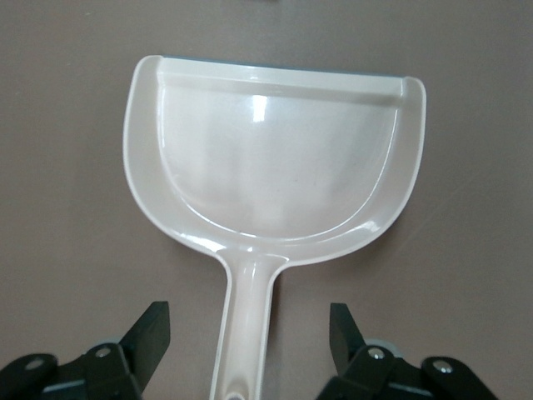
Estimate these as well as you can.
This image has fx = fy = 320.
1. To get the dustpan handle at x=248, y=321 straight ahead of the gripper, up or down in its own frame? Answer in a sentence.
Go down.
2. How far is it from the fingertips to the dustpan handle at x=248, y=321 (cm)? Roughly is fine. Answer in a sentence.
The gap is 5 centimetres.
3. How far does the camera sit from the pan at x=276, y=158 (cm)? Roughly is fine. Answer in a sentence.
I'd estimate 28 centimetres.
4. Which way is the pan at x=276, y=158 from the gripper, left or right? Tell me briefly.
Right, no doubt.
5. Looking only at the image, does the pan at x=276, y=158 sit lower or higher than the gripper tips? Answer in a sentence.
In the image, the pan at x=276, y=158 appears higher than the gripper tips.
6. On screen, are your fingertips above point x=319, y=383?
Yes.
